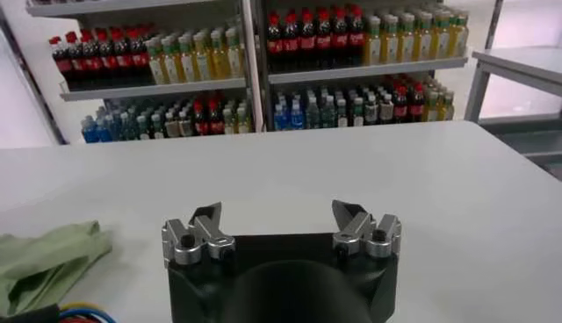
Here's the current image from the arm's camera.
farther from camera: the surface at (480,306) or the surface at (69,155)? the surface at (69,155)
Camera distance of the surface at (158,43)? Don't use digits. one hundred twenty-nine centimetres
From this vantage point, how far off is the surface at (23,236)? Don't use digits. thirty-seven centimetres
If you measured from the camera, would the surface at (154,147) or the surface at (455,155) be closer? the surface at (455,155)
